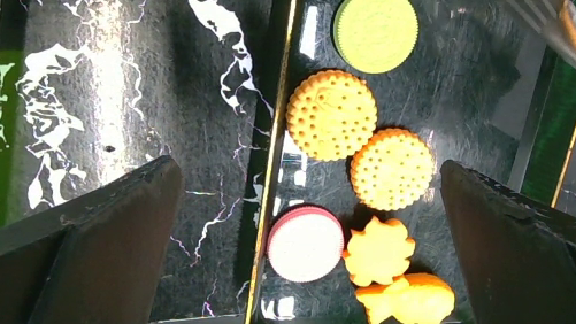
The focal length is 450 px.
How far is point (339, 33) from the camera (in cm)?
22.6
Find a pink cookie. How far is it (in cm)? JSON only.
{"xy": [306, 238], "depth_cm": 25.2}
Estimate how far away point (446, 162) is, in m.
0.151
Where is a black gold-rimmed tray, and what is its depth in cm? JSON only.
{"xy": [476, 89], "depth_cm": 26.4}
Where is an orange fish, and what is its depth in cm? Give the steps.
Position in the image: (421, 299)
Opposite edges: (360, 301), (454, 299)
Size in the image = √((454 - 360)² + (301 - 299)²) = 94 px
Actual size ≈ 6.1 cm
Distance = focal length × actual size / size in the image = 450 × 6.1 / 94 = 29.2 cm
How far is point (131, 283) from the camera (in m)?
0.108
